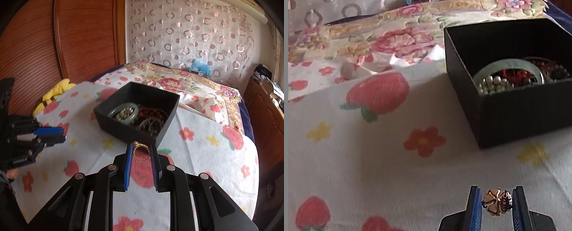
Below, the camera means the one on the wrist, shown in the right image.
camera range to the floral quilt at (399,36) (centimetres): 108.3
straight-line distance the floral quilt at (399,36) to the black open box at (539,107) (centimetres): 98.7
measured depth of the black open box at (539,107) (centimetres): 18.3
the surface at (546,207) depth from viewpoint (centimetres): 15.6
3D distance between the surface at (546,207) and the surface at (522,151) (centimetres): 5.4
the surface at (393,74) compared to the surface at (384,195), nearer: surface at (384,195)
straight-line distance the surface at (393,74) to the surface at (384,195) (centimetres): 16.5
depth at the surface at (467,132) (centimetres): 22.2
